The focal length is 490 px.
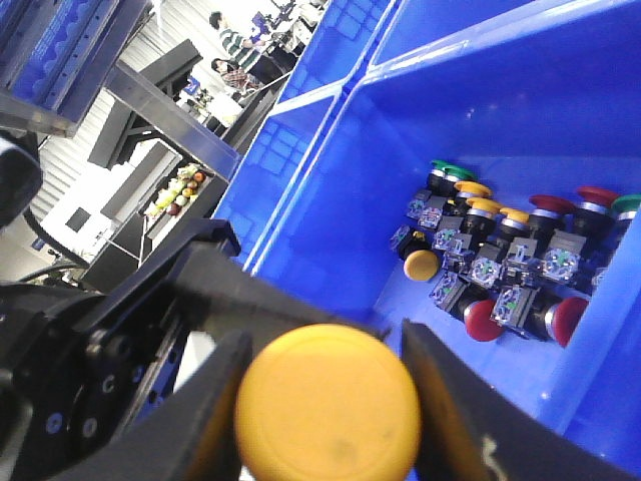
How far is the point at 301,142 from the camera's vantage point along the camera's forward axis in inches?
36.81

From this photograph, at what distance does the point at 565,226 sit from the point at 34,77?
74.5cm

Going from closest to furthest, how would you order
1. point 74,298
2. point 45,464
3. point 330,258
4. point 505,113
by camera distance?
point 45,464 < point 74,298 < point 505,113 < point 330,258

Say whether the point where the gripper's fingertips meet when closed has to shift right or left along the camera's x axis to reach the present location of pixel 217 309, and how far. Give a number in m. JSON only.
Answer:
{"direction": "left", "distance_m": 0.038}

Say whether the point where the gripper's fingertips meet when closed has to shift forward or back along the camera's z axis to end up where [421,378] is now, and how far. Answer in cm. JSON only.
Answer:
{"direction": "back", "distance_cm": 1.9}

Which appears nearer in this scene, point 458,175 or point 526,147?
point 526,147

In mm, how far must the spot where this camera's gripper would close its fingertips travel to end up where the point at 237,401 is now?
29

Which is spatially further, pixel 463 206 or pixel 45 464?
pixel 463 206

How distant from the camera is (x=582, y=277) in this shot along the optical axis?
1.165 feet

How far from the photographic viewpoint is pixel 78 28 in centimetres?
77.3

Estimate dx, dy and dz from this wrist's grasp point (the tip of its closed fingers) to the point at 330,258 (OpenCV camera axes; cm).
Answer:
(0.6, 0.1, 45.7)

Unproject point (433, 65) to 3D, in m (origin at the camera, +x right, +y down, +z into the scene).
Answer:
(0.093, -0.140, 0.420)

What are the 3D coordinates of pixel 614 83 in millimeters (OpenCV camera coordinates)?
(186, -94, 317)

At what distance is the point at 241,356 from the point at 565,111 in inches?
14.28

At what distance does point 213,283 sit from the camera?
0.549ft

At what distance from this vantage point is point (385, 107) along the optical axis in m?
0.557

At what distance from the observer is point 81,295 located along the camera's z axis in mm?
169

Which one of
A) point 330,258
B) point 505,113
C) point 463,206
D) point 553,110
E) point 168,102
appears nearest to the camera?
point 553,110

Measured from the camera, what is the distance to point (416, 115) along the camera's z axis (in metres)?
0.538

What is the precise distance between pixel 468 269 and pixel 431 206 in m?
0.110

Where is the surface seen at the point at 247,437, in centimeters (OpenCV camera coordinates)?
(-1.3, 3.6, 8.5)

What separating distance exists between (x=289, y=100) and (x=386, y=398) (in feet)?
2.688

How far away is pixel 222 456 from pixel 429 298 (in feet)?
1.460

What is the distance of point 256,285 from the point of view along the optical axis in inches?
6.40

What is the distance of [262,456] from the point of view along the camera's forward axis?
82 mm

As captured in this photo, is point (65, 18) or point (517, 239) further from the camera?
point (65, 18)

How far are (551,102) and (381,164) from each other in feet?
0.749
